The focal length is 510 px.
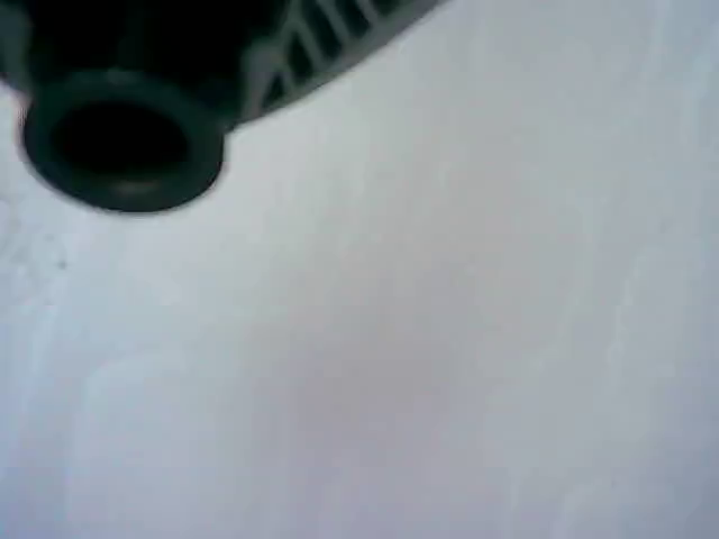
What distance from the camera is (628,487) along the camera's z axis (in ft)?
0.851

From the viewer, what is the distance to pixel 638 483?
25.9 centimetres

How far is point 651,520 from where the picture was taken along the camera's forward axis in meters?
0.256

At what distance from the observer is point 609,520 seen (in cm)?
25.9

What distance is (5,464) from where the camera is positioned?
29.8 centimetres

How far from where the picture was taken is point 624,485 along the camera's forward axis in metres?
0.260

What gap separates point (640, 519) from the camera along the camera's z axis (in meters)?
0.257
